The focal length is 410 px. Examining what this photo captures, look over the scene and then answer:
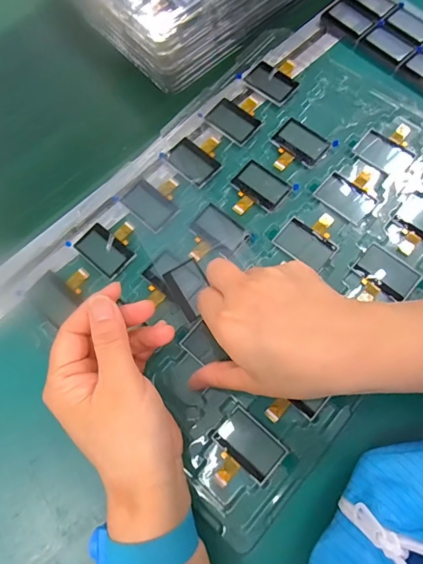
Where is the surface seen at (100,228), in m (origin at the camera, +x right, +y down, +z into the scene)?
(-0.095, -0.046, 0.348)

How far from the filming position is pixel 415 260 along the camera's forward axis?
0.320m

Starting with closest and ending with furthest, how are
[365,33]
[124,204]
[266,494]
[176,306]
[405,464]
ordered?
[405,464] < [266,494] < [176,306] < [124,204] < [365,33]

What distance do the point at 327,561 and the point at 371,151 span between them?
306 mm

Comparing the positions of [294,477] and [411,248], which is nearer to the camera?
[294,477]

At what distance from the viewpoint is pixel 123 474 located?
22.1 centimetres

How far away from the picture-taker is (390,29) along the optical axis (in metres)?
0.390

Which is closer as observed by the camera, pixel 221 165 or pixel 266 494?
pixel 266 494

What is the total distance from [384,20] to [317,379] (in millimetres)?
365

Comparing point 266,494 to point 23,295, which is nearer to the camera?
point 266,494

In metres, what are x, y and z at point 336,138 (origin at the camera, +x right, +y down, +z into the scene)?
(0.110, -0.126, 0.357)

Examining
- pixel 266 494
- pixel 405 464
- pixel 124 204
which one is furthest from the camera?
pixel 124 204

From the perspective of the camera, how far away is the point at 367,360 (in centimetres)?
22.4

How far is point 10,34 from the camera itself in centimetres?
45.4

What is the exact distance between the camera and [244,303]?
0.244 metres

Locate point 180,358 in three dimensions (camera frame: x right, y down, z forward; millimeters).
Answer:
(-24, 58, 309)

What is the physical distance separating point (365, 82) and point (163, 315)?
0.940 feet

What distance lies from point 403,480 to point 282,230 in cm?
19.6

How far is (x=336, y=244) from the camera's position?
0.330m

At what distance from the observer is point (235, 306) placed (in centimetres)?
24.6

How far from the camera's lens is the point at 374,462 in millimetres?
235

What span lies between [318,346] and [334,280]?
105 mm

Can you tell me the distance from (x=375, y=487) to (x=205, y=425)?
118 mm
